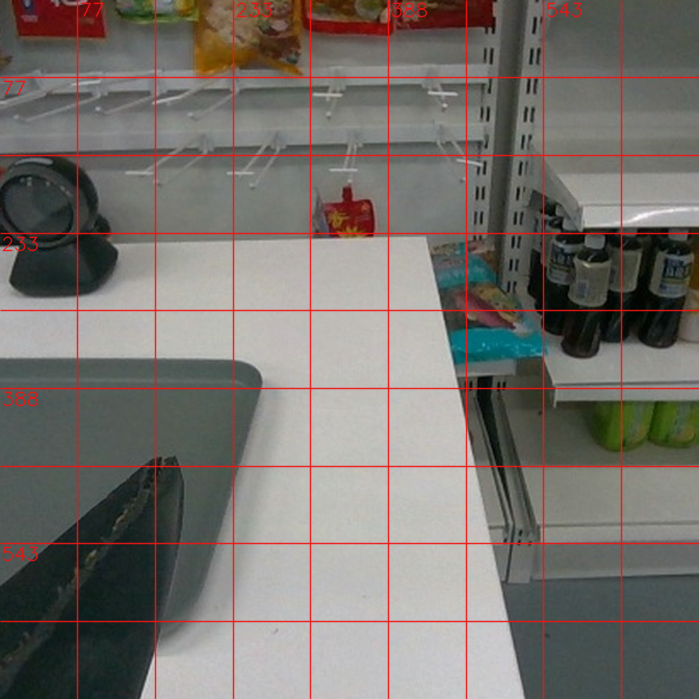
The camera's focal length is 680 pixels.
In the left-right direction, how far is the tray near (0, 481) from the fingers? 267 millimetres to the left
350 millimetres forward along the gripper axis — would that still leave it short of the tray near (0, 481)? no
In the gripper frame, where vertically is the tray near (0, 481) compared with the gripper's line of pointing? 246 millimetres down
